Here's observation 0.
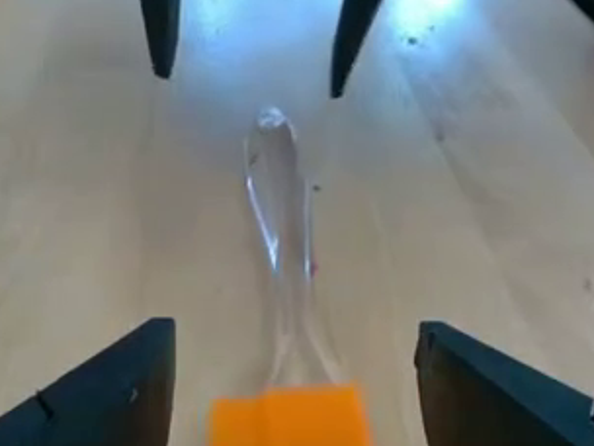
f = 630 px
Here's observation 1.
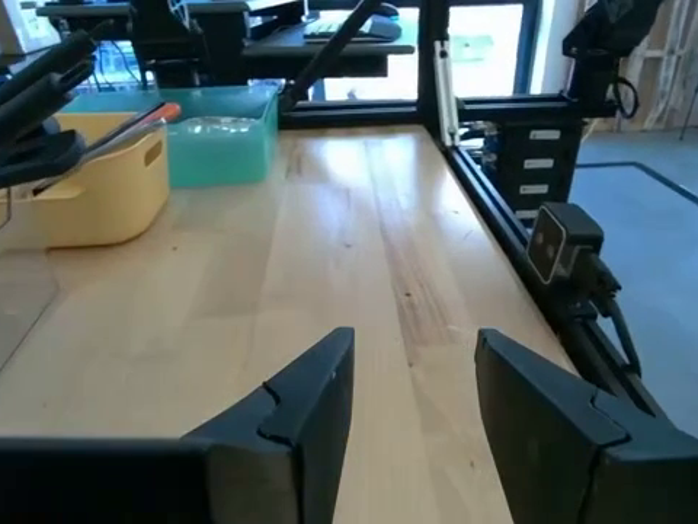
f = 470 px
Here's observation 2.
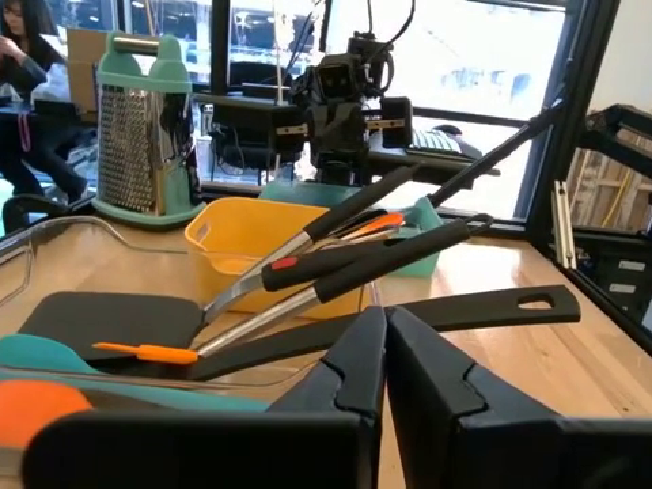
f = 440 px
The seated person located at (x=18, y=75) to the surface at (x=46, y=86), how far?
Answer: 11.0 cm
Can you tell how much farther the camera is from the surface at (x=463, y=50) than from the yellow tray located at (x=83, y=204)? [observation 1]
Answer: 291.3 cm
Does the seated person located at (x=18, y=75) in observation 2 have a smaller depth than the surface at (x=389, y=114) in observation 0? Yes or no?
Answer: no
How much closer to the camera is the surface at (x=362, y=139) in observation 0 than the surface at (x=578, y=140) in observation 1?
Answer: 48.7 cm
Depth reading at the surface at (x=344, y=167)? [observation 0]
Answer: 20.8 cm
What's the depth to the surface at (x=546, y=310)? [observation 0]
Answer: 16.7 cm
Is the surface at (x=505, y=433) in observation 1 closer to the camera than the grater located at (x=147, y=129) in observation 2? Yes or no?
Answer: yes
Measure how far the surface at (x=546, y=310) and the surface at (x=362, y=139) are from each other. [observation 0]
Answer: 8.4 cm
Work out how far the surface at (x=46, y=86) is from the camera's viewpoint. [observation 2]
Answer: 205.5 cm
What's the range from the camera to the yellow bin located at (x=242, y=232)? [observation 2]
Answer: 53.6 cm
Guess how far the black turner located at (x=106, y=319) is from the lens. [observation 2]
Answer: 33.4 cm
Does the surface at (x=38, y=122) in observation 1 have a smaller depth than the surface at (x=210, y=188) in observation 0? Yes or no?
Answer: no
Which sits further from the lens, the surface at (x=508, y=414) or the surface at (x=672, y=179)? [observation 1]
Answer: the surface at (x=672, y=179)
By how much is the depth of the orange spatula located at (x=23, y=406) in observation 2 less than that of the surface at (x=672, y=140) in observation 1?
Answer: 299.0 cm
